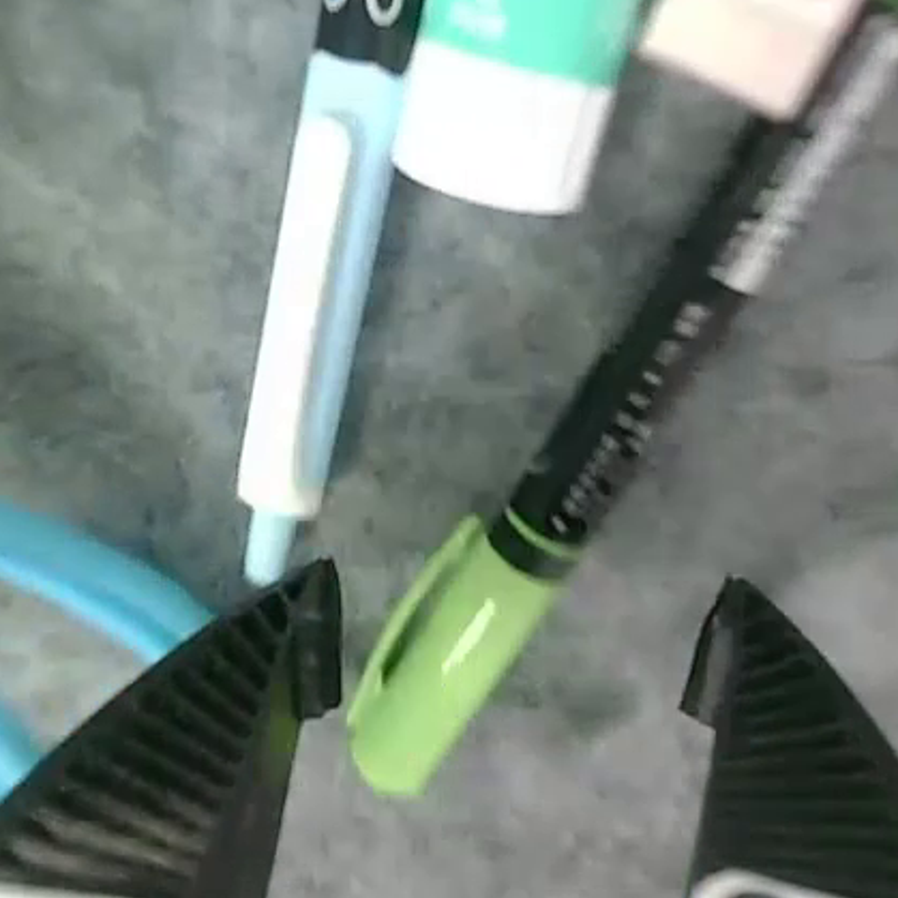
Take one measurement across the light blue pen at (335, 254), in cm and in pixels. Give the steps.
True size ≈ 1.1 cm
Opposite edges: (277, 244), (374, 262)
Apparent size = √((374 − 277)² + (262 − 244)²) = 99 px
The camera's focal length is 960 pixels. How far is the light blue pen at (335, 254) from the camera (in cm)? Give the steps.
Depth = focal length × true size ÷ apparent size = 960 × 1.1 ÷ 99 = 10.7 cm
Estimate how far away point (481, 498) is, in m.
0.13
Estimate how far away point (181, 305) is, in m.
0.12
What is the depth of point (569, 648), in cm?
13.5
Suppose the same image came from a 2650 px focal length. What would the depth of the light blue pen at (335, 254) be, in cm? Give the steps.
Depth = focal length × true size ÷ apparent size = 2650 × 1.1 ÷ 99 = 29.4 cm
